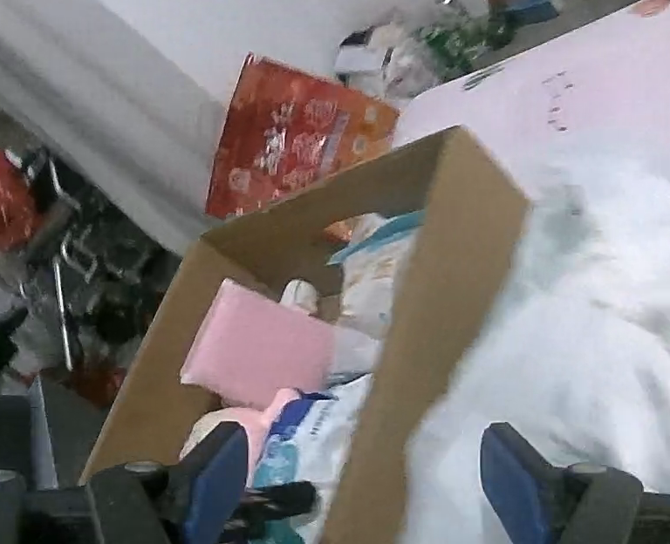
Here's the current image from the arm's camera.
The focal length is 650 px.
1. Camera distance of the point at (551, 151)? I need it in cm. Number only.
53.1
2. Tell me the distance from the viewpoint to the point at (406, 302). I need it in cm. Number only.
31.6
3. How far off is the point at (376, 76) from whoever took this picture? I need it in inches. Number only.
71.2
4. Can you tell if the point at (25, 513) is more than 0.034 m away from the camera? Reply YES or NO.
YES
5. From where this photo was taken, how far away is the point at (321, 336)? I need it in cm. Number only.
50.0
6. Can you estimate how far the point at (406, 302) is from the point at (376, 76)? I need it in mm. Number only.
1599
